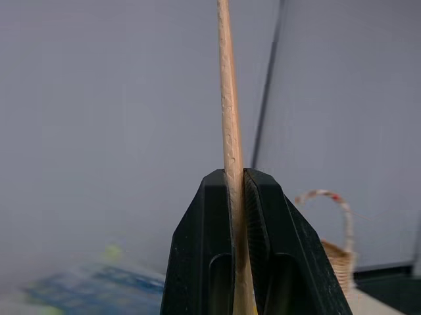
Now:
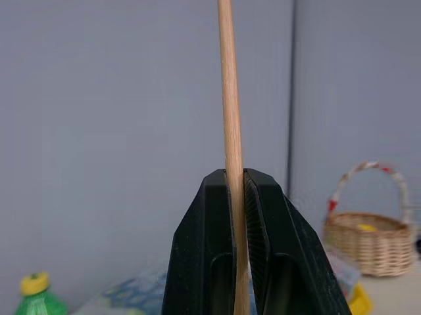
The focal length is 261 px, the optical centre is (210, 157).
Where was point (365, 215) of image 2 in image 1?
hidden
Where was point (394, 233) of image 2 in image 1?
[333, 260]
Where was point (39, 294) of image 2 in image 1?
out of view
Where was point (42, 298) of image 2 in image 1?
out of view
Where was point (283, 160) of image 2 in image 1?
hidden
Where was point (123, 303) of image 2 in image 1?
[42, 300]
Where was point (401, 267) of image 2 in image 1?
hidden
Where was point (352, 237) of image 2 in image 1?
hidden
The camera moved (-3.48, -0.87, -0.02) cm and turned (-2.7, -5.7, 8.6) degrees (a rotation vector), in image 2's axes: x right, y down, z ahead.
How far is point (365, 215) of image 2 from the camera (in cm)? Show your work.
Match in image 1: hidden, so can't triangulate
Depth ≈ 70.9 cm
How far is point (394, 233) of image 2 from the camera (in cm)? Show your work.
Match in image 1: (333, 260)
Lens distortion: small
Without the rotation = (333, 260) rotated by (2.7, 5.7, -8.6) degrees = (378, 229)
Shift in x = 378 - 394 = -16 px
Pixels from centre = 378 - 210 = 168 px
Depth = (focal length * move right - pixels from centre * move ahead) / shift = (261 * (-3.48) - 168 * (-0.02)) / (-16) = (-908.28 - (-3.36)) / (-16) = -904.92 / (-16) = 56.6 cm
